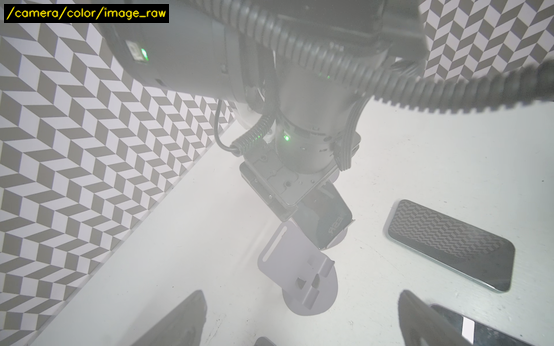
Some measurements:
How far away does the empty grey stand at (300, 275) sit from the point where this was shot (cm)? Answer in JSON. {"value_cm": 22.6}
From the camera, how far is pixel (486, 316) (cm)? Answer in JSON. {"value_cm": 22.7}
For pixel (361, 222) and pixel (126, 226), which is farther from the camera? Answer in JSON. {"value": "pixel (126, 226)"}
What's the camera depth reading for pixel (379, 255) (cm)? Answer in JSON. {"value_cm": 28.8}
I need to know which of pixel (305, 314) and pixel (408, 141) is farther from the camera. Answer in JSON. {"value": "pixel (408, 141)"}
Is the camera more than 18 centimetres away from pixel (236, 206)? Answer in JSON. {"value": true}
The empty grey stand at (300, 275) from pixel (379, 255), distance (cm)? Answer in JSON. {"value_cm": 13.2}
